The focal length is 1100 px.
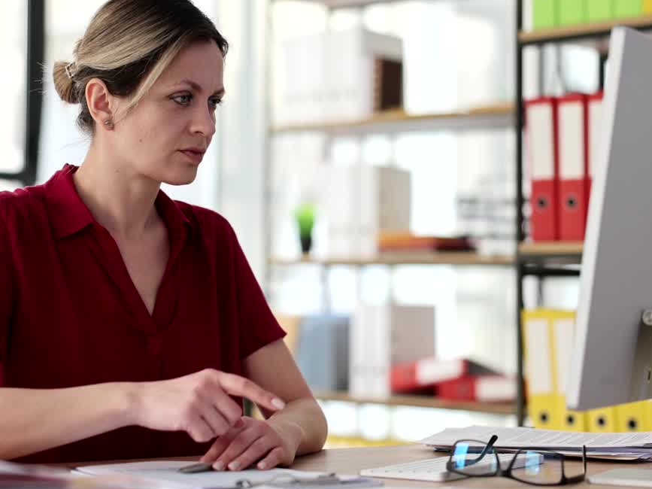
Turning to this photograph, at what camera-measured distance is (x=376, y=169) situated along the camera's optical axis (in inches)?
144

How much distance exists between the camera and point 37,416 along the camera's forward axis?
4.42 feet

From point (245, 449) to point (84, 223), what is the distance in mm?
516

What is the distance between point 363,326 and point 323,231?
1.25 feet

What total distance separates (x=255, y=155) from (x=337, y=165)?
74 cm

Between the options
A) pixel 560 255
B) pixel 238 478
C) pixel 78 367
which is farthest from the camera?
pixel 560 255

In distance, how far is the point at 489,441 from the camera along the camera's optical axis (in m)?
1.43

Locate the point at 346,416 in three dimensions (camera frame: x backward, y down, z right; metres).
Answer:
(-4.13, 0.64, 0.08)

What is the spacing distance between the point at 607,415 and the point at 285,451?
1.68 metres

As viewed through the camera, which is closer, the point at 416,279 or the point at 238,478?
the point at 238,478

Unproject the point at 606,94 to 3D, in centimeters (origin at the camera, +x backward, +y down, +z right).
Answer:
(-112, -15, 28)

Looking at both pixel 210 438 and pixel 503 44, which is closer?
pixel 210 438

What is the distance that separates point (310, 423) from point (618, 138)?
665 mm

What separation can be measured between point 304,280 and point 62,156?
102 centimetres

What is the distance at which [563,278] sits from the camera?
349cm

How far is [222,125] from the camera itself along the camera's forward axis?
436 cm

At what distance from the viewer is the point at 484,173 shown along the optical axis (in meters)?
3.91

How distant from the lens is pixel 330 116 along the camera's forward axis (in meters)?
3.85

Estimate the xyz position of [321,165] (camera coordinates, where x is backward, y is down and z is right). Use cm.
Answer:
(-376, -27, -2)

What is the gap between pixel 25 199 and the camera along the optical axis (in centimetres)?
166

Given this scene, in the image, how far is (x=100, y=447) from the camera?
1592 millimetres

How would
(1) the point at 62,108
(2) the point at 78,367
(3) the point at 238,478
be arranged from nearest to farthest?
(3) the point at 238,478 → (2) the point at 78,367 → (1) the point at 62,108

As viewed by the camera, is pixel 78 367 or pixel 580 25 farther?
pixel 580 25
